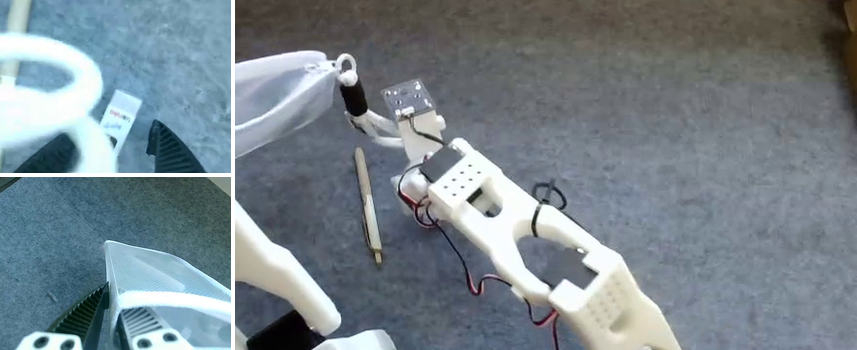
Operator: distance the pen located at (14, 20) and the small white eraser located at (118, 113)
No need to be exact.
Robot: The distance is about 0.08 m.
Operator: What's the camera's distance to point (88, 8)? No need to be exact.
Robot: 0.13 m from the camera.
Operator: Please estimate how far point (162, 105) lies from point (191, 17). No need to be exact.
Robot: They're about 0.05 m apart.
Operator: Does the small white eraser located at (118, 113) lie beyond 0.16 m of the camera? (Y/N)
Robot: N.
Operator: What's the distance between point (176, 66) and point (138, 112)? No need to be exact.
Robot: Approximately 0.03 m.
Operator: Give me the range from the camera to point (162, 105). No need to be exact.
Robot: Depth: 0.13 m.
